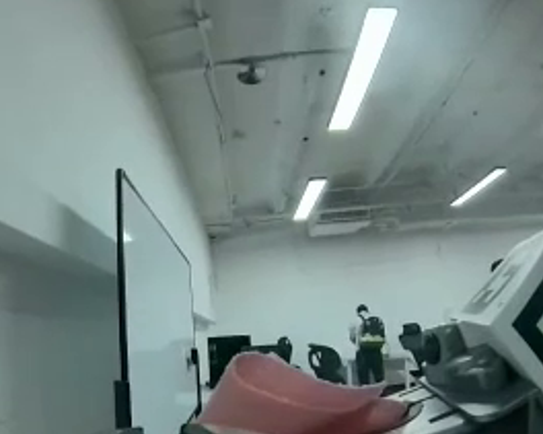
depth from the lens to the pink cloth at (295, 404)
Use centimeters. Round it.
12 centimetres.
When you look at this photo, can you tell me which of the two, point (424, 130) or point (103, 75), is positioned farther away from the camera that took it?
Point (424, 130).
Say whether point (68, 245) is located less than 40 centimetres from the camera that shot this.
No.
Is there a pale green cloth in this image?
No.
